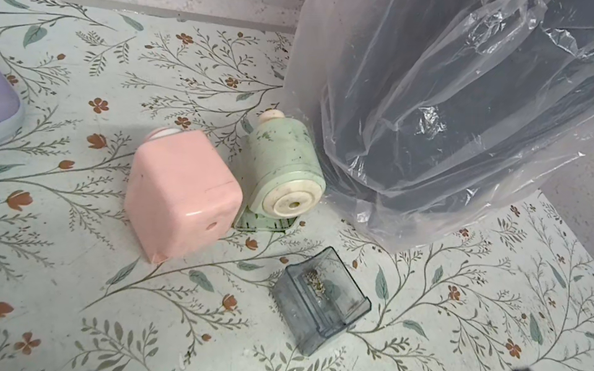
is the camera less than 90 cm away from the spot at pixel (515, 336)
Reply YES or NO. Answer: YES
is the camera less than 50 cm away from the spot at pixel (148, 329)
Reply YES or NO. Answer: YES
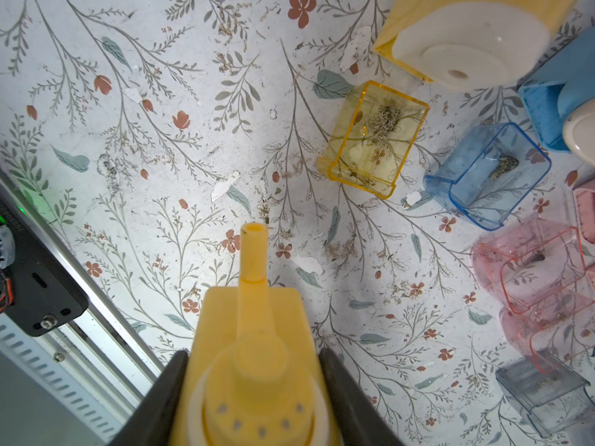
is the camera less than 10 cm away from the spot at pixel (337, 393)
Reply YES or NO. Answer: YES
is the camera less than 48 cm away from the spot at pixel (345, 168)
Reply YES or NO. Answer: YES
